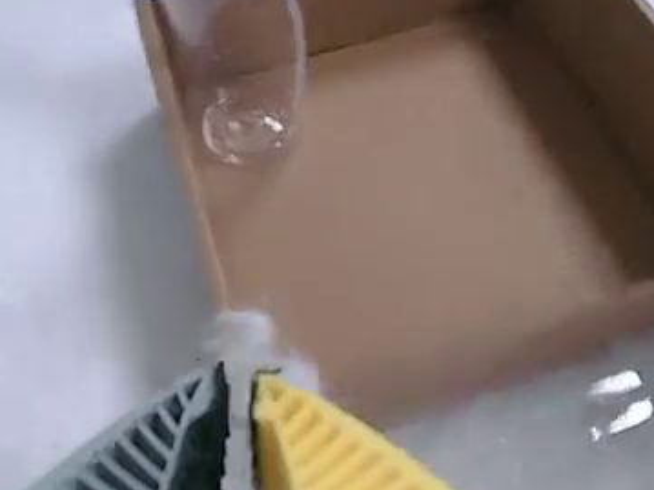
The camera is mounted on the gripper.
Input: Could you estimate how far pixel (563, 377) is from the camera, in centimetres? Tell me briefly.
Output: The range from the camera to pixel (563, 377) is 27.2 centimetres.
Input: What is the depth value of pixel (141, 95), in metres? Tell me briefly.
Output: The camera sees pixel (141, 95) at a depth of 0.342 metres.
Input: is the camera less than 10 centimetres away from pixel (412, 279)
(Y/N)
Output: N
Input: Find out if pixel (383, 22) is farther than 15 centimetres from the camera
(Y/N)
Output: Y
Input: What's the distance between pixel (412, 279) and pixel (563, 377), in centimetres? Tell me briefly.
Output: Measured in 3D, the distance from pixel (412, 279) to pixel (563, 377) is 6.4 centimetres.
